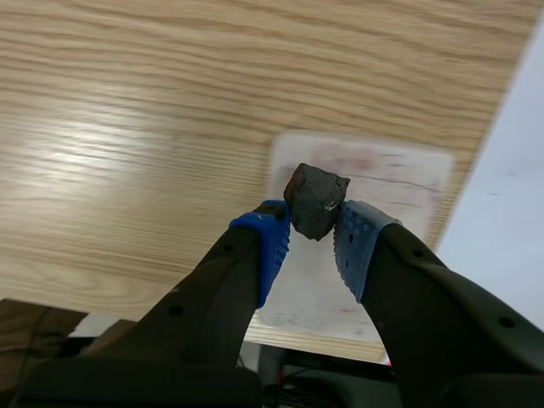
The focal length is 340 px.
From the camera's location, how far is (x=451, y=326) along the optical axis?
7.9 cm

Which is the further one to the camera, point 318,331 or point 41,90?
point 318,331

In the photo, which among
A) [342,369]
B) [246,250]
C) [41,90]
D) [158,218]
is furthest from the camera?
[342,369]

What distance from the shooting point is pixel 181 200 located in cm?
14.2

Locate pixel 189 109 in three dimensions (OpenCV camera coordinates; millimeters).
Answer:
(-31, -37, 121)

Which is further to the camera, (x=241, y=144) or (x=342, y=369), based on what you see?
(x=342, y=369)

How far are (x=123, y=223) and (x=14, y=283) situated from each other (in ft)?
0.296

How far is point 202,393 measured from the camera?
1.91 inches

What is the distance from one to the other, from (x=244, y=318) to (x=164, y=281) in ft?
0.254

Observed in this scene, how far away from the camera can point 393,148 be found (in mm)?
110

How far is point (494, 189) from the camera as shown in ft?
0.407

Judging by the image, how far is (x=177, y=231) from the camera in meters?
0.152

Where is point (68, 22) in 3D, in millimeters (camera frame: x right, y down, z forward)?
(-68, -62, 109)

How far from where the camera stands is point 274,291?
0.500 feet

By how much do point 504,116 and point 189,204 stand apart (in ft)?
0.398

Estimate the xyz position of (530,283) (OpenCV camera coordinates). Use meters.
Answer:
(0.113, 0.032, 0.146)

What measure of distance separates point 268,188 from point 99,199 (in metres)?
0.076

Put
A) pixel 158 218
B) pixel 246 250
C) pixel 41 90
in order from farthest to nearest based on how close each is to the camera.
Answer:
pixel 158 218 → pixel 41 90 → pixel 246 250

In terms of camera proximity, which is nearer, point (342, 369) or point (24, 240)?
point (24, 240)

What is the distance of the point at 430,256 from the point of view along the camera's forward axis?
99 mm

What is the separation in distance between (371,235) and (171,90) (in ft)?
0.283

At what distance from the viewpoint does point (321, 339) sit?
0.180 m

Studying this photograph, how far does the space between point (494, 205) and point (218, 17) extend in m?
0.120
